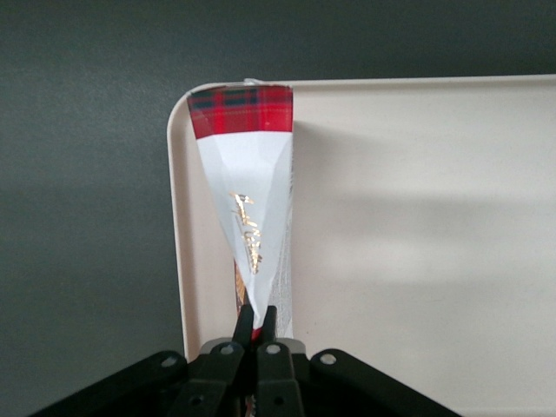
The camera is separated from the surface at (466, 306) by twenty-six centimetres.
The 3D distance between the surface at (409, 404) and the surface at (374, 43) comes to twenty-two centimetres.
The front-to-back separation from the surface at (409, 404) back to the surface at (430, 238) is sixteen centimetres.
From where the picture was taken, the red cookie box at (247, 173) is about fourteen centimetres away.
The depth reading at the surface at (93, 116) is twenty-four centimetres.
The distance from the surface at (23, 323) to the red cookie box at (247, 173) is twenty-five centimetres.
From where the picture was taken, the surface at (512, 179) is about twenty-four centimetres away.
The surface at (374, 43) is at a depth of twenty-three centimetres.
